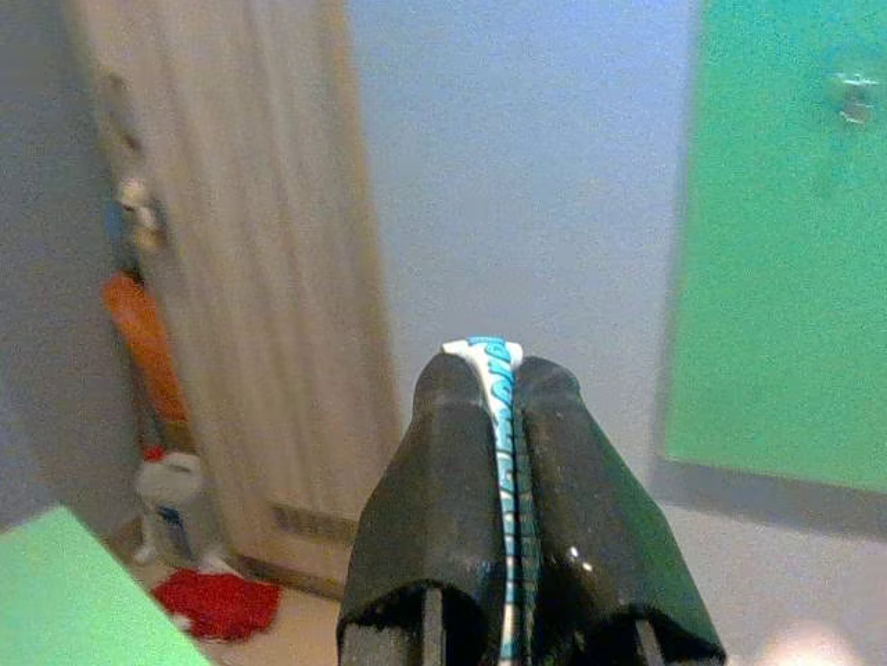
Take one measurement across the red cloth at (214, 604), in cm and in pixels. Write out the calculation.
True size: about 10.1 cm
Edges: (211, 637), (218, 575)
Apparent size = sqrt((218 - 211)^2 + (637 - 575)^2) = 62 px
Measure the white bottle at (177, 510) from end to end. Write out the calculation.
True size: about 20.4 cm
Edges: (162, 456), (194, 567)
Apparent size = sqrt((194 - 162)^2 + (567 - 456)^2) = 116 px
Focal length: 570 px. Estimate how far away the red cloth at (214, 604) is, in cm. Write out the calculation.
Distance from the camera = focal length * true size / apparent size = 570 * 10.1 / 62 = 92.9 cm
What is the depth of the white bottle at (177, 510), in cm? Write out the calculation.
Distance from the camera = focal length * true size / apparent size = 570 * 20.4 / 116 = 100.2 cm
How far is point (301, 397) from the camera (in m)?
0.81
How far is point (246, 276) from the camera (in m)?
0.77
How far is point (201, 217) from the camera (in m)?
0.76
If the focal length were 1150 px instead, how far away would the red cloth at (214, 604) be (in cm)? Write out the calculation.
Distance from the camera = focal length * true size / apparent size = 1150 * 10.1 / 62 = 187.3 cm
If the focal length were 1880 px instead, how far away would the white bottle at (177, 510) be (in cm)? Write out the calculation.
Distance from the camera = focal length * true size / apparent size = 1880 * 20.4 / 116 = 330.6 cm
